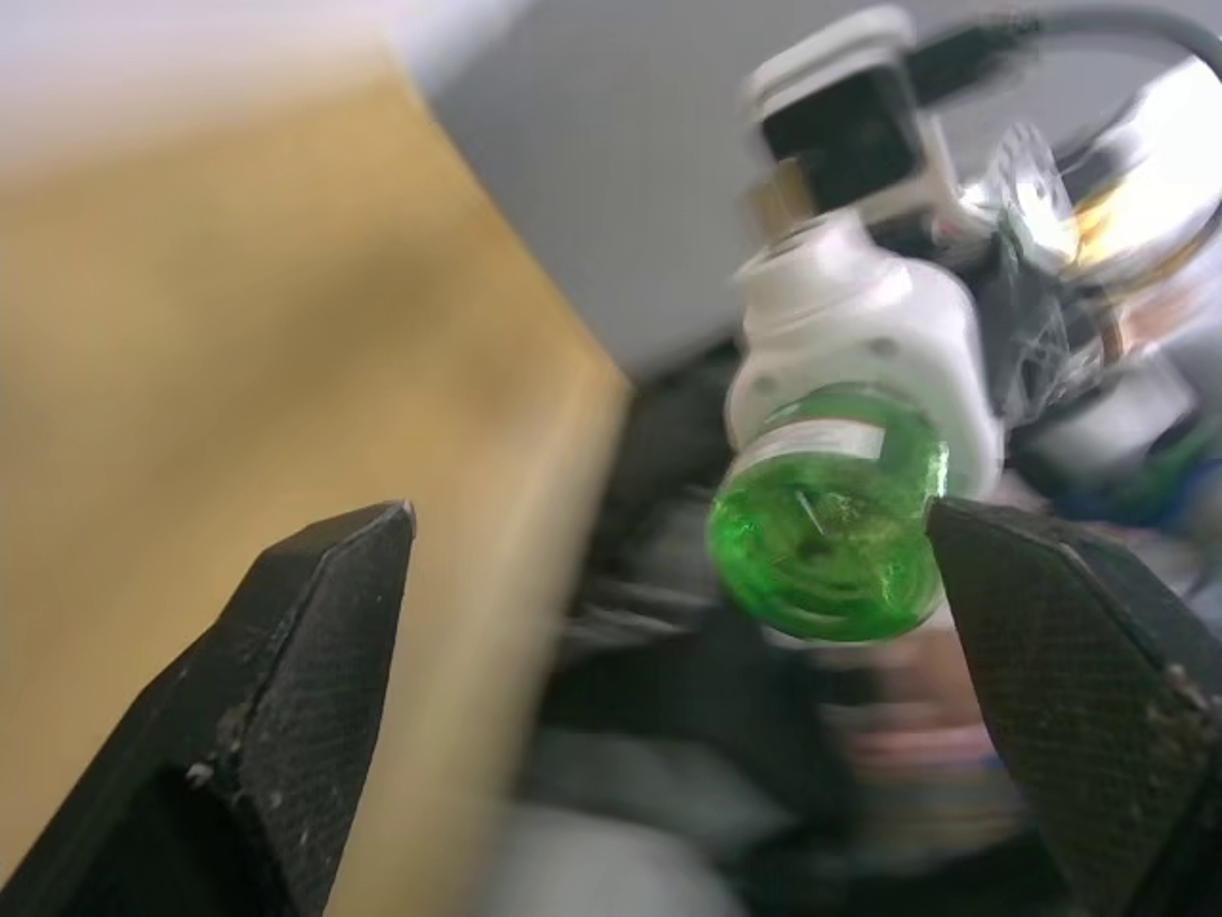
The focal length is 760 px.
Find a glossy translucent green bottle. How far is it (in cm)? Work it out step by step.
Location: (821, 549)
Edges: (818, 638), (835, 386)
Span in pixels = √((835 − 818)² + (638 − 386)²) = 253 px
Real span ≈ 4.8 cm
Depth = focal length × real span / span in pixels = 760 × 4.8 / 253 = 14.4 cm
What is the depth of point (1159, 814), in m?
0.061
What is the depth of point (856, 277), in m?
0.148
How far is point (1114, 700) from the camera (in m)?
0.065
